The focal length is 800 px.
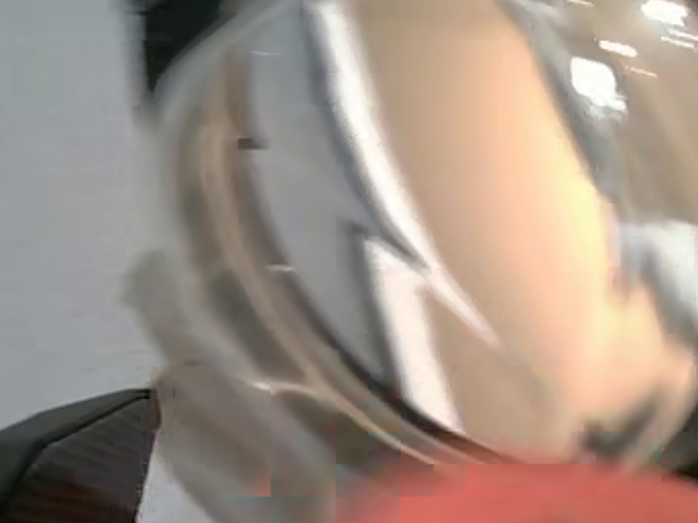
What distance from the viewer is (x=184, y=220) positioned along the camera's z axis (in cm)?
35.5

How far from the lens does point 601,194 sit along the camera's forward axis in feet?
0.92

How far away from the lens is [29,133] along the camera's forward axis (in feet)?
2.99

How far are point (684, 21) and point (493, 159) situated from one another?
80mm

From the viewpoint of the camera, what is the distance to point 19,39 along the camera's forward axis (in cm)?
99.3

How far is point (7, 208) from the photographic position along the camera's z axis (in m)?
0.84

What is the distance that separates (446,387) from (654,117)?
0.455ft

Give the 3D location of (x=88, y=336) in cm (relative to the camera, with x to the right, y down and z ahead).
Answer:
(-24.8, 7.3, 77.3)

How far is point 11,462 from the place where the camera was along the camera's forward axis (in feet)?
0.27

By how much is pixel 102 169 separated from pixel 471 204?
682mm

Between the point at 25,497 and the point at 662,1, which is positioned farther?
the point at 662,1

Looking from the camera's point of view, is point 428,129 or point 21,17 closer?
point 428,129

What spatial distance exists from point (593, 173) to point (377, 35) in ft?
0.32

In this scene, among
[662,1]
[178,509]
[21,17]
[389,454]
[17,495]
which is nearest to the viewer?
[17,495]

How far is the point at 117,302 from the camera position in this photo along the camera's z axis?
0.81 m

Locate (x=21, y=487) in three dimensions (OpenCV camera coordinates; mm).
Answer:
(-32, 22, 79)

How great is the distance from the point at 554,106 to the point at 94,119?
768 millimetres

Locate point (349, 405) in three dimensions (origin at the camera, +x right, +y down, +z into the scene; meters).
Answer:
(0.000, 0.064, 0.352)

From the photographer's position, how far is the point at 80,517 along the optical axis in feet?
0.29

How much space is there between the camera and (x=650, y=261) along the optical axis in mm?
284

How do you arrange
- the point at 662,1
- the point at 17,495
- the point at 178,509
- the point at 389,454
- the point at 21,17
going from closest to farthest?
1. the point at 17,495
2. the point at 662,1
3. the point at 389,454
4. the point at 178,509
5. the point at 21,17

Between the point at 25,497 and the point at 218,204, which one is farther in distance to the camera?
the point at 218,204
